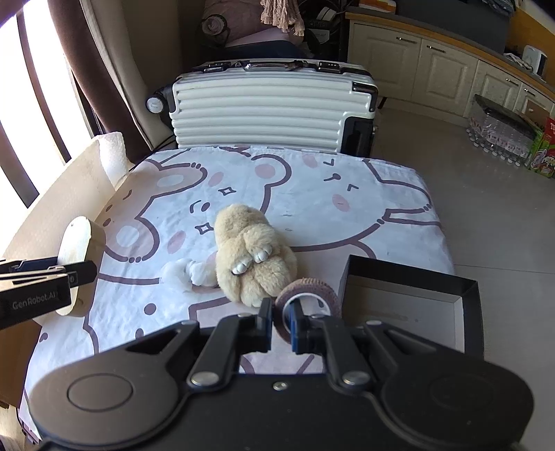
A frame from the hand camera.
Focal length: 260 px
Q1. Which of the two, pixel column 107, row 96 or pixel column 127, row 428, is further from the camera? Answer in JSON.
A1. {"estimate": "pixel column 107, row 96"}

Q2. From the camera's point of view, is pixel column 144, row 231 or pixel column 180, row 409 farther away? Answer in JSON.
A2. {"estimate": "pixel column 144, row 231"}

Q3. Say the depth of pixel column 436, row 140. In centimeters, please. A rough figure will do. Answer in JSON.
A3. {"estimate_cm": 101}

